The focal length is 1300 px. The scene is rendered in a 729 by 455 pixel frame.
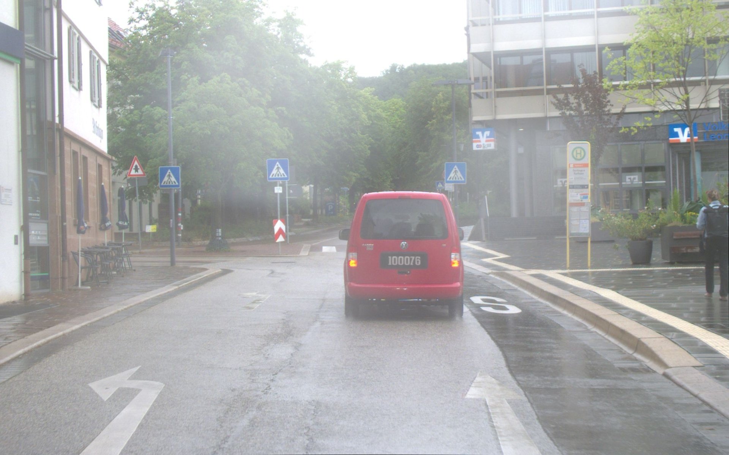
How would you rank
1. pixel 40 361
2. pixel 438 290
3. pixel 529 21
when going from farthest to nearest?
pixel 529 21 → pixel 438 290 → pixel 40 361

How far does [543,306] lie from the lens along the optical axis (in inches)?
855

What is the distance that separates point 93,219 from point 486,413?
17200 millimetres

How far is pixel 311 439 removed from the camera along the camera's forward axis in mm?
8708

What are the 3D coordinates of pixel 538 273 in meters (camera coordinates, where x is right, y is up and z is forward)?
(3.79, -1.09, 27.90)

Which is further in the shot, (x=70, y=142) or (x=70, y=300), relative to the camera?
(x=70, y=142)

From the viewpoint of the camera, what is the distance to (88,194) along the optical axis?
28.5 m

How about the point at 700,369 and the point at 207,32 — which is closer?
the point at 700,369

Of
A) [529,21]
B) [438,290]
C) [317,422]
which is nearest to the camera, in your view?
[317,422]

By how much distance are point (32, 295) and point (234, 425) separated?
44.4ft

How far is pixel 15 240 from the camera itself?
69.8 feet

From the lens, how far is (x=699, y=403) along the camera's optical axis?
416 inches

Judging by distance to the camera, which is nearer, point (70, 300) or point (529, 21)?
point (70, 300)

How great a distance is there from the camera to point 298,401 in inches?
412

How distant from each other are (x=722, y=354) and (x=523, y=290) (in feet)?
41.3

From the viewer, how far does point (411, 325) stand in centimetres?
1756

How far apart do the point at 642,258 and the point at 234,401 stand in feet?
74.6

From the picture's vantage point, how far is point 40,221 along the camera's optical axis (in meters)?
21.9

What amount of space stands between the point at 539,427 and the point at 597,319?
29.8 feet

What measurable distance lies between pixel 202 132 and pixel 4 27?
23974 mm

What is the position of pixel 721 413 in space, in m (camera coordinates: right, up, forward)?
(2.79, -1.47, 10.10)

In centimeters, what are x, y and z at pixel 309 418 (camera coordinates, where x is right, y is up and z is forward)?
(-39, -142, 947)

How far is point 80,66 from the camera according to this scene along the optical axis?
2783 centimetres
